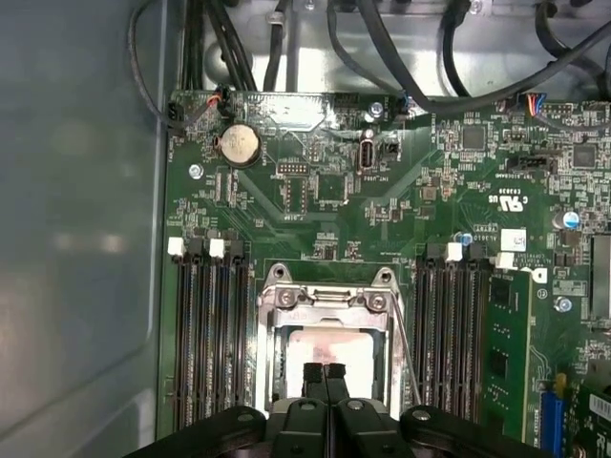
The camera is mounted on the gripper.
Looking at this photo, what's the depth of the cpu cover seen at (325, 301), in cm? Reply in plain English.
From the lens, the cpu cover seen at (325, 301) is about 19.3 centimetres away.
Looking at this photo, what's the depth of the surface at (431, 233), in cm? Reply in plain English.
From the lens, the surface at (431, 233) is about 19.8 centimetres away.
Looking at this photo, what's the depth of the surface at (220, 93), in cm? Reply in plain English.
From the lens, the surface at (220, 93) is about 18.4 centimetres away.
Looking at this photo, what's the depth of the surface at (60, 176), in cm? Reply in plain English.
From the lens, the surface at (60, 176) is about 12.1 centimetres away.
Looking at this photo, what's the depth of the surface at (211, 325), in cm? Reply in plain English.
From the lens, the surface at (211, 325) is about 19.8 centimetres away.
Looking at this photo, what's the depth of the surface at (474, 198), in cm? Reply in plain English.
From the lens, the surface at (474, 198) is about 19.8 centimetres away.
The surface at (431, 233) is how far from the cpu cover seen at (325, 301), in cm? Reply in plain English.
The straight-line distance between the cpu cover seen at (325, 301) and the surface at (431, 233) is 6.6 centimetres.
